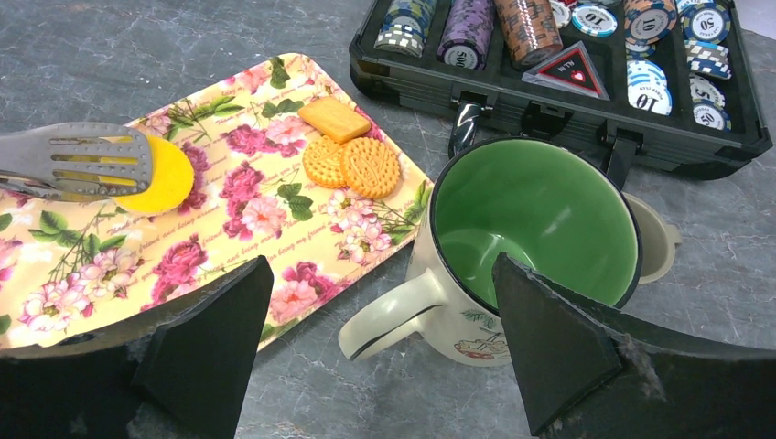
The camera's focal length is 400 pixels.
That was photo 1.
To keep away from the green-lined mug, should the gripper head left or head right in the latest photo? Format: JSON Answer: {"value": "left"}
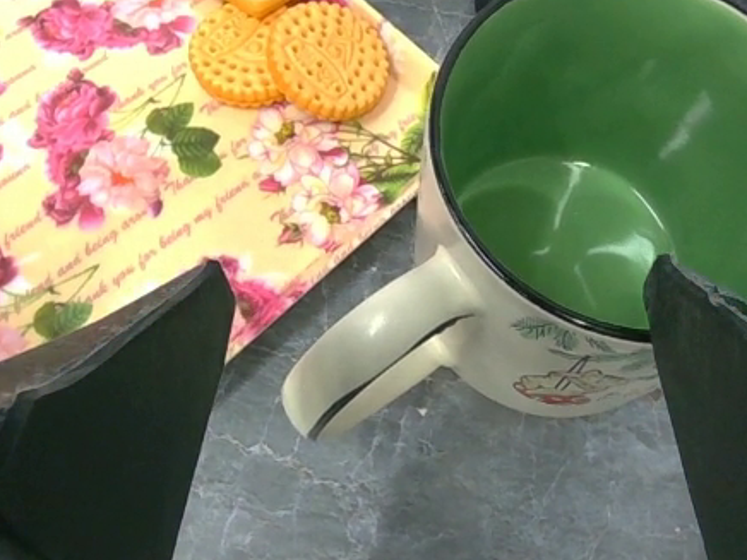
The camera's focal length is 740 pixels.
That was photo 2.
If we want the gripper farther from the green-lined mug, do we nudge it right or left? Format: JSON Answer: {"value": "left"}
